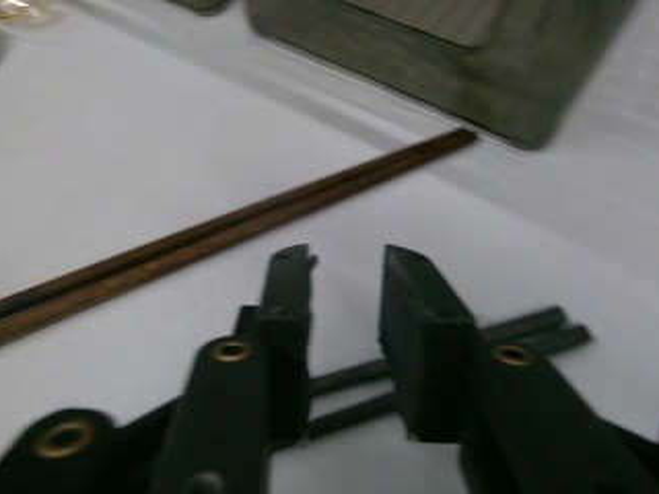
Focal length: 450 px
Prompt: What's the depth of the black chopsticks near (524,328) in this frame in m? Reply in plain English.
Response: It's 0.142 m away.

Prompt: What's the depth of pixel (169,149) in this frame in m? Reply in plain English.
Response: It's 0.181 m away.

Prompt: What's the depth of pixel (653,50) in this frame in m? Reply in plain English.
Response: It's 0.207 m away.

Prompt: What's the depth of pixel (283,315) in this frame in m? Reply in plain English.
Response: It's 0.075 m away.

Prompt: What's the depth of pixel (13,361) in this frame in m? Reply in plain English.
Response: It's 0.137 m away.

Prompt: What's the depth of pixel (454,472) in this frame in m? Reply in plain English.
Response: It's 0.121 m away.

